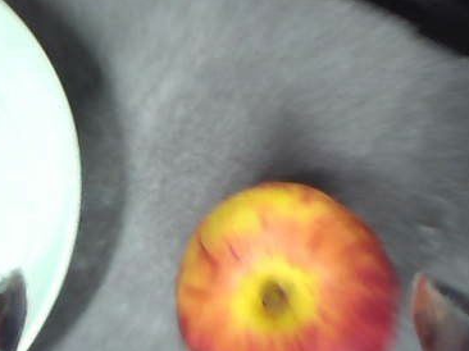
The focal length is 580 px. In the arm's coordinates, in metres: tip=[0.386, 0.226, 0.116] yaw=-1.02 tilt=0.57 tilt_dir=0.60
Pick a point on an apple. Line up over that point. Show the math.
Apple: at (286, 282)
Spot straight below the gripper: (224, 291)
Offset right in the picture: about 0.018 m
Offset up in the picture: about 0.003 m
Picture right, in the arm's axes = (cos(yaw), sin(yaw)) = (cos(-1.02), sin(-1.02)) = (0.523, -0.852)
Picture up, in the arm's axes = (-sin(yaw), cos(yaw)) = (0.852, 0.523)
Move = offset right * picture right + offset up * picture up = 0.018 * (0.523, -0.852) + 0.003 * (0.852, 0.523) = (0.012, -0.014) m
Target = tip + move = (0.386, 0.226) + (0.012, -0.014) = (0.398, 0.212) m
Distance to move = sqrt(0.012^2 + (-0.014)^2) = 0.018 m
Lined up already (within 0.02 m)? 0.018 < 0.02, so yes
